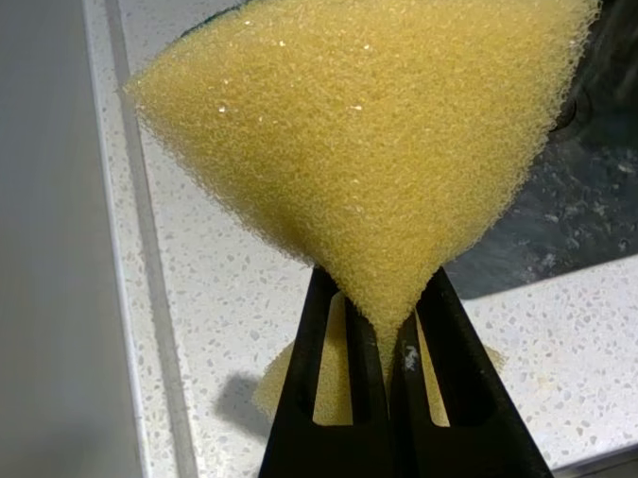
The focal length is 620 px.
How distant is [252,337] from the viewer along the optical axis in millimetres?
359

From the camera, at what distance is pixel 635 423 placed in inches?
12.58

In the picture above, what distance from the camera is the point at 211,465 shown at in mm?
324

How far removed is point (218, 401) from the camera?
34.1cm

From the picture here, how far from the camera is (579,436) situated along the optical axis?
31.8 centimetres

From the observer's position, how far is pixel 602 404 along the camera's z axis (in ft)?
1.066

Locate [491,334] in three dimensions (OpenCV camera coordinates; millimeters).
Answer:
(100, 55, 351)

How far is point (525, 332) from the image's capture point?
13.78 inches

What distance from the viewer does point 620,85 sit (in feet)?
2.313

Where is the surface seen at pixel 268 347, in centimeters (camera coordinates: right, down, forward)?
(-2.9, 6.3, 35.7)

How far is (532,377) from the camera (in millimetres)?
335
